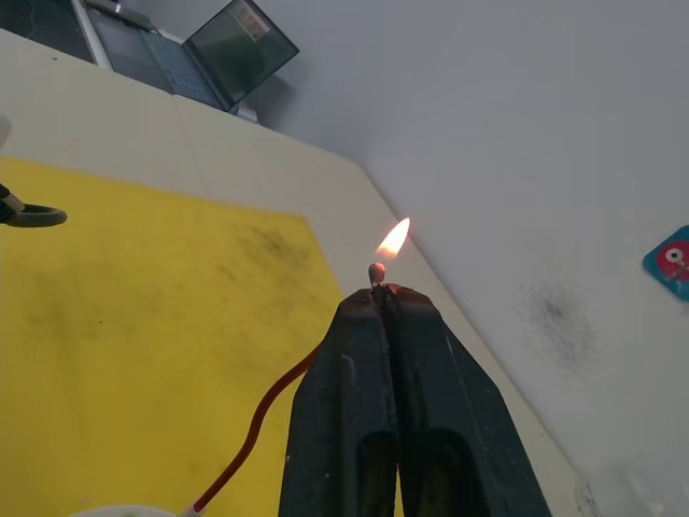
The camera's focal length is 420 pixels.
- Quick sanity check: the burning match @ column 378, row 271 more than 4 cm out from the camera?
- Yep
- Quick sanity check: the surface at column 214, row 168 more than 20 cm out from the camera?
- Yep
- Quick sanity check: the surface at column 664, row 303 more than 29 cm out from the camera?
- Yep
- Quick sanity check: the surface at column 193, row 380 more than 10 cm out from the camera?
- Yep
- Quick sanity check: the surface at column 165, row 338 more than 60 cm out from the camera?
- Nope
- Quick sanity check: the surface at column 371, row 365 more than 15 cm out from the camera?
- Nope
